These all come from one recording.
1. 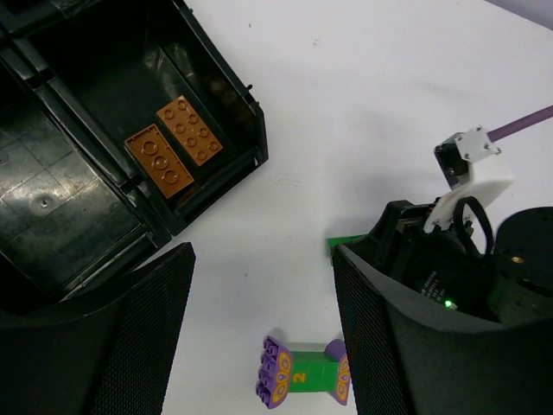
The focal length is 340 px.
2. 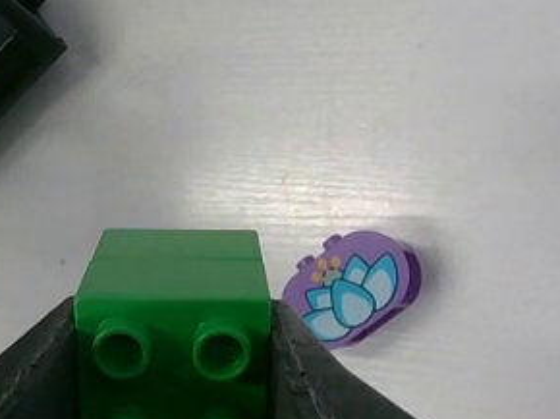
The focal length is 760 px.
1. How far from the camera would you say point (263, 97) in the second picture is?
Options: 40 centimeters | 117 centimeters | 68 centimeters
40 centimeters
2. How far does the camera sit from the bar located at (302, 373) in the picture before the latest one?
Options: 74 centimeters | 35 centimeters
35 centimeters
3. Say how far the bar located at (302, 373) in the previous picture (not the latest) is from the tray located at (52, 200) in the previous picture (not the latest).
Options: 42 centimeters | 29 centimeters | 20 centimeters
29 centimeters
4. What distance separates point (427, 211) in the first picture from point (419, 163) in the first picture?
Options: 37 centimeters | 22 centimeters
22 centimeters
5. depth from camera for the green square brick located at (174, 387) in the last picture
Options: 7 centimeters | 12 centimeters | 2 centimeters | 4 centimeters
12 centimeters
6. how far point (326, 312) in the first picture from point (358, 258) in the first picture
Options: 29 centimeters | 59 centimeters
29 centimeters
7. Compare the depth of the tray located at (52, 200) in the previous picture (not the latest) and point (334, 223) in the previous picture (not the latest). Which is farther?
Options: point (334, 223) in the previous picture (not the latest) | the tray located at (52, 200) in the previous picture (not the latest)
point (334, 223) in the previous picture (not the latest)
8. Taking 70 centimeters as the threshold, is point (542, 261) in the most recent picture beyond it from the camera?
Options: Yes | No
No
